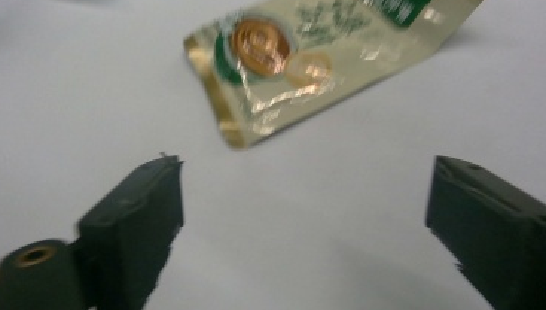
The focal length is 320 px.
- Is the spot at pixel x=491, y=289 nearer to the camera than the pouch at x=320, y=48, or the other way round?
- the spot at pixel x=491, y=289
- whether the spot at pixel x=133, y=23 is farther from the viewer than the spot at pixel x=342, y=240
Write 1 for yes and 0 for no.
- 1
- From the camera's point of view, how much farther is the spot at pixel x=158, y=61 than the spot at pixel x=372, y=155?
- around 9.2 centimetres
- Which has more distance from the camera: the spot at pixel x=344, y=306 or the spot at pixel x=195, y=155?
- the spot at pixel x=195, y=155
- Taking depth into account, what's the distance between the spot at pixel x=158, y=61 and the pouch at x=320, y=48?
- around 13.4 centimetres
